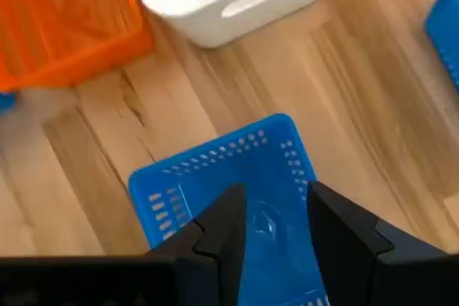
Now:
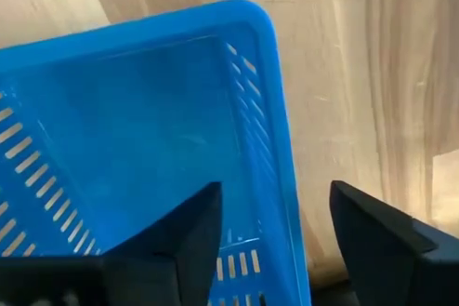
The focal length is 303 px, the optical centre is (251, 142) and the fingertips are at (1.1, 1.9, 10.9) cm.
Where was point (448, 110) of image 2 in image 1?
[433, 163]
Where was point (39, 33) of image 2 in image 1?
[187, 145]
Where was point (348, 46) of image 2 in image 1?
[347, 135]
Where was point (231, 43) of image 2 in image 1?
[280, 140]
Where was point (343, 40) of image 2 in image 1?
[342, 132]
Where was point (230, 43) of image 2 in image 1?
[280, 141]
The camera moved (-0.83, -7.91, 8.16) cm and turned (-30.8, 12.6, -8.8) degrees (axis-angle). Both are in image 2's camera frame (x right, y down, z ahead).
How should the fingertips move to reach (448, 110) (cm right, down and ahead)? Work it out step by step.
Match in image 1: (433, 163)
Lens distortion: small
With the camera's turn undone = (433, 163) rotated by (30.8, -12.6, 8.8) degrees = (370, 20)
Parallax in y = 20 - 110 = -90 px
Pixels from centre = 20 - 142 = -122 px
Depth = (focal length · move down - pixels from centre · move ahead) / parallax = (303 · (-7.91) - (-122) · 8.16) / (-90) = (-2396.73 - (-995.52)) / (-90) = -1401.21 / (-90) = 15.6 cm
Right of the camera ≈ 10.3 cm
Down from the camera ≈ -1.7 cm
From the fingertips = (right, down, depth) - fingertips = (10.3, -1.7, 15.6) - (1.1, 1.9, 10.9) = (9.2, -3.6, 4.7) cm
Between the fingers? no
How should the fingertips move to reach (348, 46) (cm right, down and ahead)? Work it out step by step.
Match in image 1: (347, 135)
Lens distortion: small
With the camera's turn undone = (347, 135) rotated by (30.8, -12.6, 8.8) degrees = (299, -30)
Parallax in y = -30 - 46 = -76 px
Pixels from centre = -30 - 142 = -172 px
Depth = (focal length · move down - pixels from centre · move ahead) / parallax = (303 · (-7.91) - (-172) · 8.16) / (-76) = (-2396.73 - (-1403.52)) / (-76) = -993.21 / (-76) = 13.1 cm
Right of the camera = (x - centre x) · depth / focal length = (348 - 251) · 13.1 / 303 = 4.2 cm
Down from the camera = (y - centre y) · depth / focal length = (46 - 142) · 13.1 / 303 = -4.2 cm
From the fingertips = (right, down, depth) - fingertips = (4.2, -4.2, 13.1) - (1.1, 1.9, 10.9) = (3.1, -6.1, 2.2) cm
Between the fingers? no
